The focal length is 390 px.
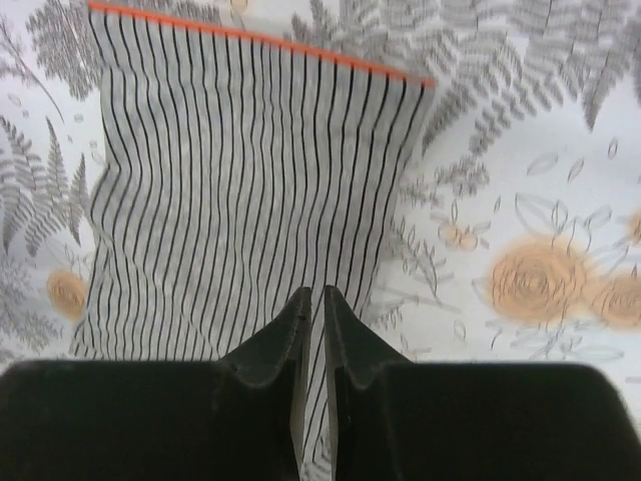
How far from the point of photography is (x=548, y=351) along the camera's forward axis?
0.649 feet

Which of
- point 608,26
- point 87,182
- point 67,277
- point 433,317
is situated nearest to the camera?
point 608,26

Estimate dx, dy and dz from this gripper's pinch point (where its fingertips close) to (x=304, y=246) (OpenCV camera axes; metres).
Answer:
(-0.007, -0.019, 0.059)

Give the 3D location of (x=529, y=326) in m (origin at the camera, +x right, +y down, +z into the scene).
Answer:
(0.104, 0.041, 0.196)

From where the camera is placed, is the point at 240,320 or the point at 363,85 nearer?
the point at 363,85

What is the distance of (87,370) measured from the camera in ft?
0.11

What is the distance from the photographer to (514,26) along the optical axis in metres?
0.15

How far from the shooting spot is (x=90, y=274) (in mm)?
259

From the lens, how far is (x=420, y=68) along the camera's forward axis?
0.17 metres

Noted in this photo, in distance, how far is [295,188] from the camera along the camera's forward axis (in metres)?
0.20

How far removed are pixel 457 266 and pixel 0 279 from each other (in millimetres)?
315

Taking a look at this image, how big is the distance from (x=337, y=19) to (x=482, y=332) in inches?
6.52

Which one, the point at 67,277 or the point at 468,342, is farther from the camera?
the point at 67,277

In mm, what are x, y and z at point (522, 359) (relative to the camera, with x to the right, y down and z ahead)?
(105, 59, 203)

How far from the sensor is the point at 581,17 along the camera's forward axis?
0.484ft

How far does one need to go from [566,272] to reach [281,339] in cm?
15.0

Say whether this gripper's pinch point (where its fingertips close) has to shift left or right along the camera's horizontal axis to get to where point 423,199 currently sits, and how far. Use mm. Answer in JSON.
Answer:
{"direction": "right", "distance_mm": 50}

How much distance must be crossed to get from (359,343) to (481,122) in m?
0.12

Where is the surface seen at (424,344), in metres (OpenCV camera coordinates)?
(0.056, 0.054, 0.214)

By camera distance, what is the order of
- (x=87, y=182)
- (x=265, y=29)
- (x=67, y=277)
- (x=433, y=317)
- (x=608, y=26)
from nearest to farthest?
(x=608, y=26) → (x=265, y=29) → (x=433, y=317) → (x=87, y=182) → (x=67, y=277)

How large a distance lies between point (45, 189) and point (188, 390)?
264 millimetres

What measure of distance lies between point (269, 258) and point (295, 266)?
15mm

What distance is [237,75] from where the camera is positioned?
0.18 m

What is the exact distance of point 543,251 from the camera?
181 millimetres

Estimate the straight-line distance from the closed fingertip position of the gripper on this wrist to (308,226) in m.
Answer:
0.06

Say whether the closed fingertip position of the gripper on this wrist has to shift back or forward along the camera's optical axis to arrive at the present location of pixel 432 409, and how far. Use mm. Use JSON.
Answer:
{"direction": "back", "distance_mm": 113}

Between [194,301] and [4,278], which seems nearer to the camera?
[194,301]
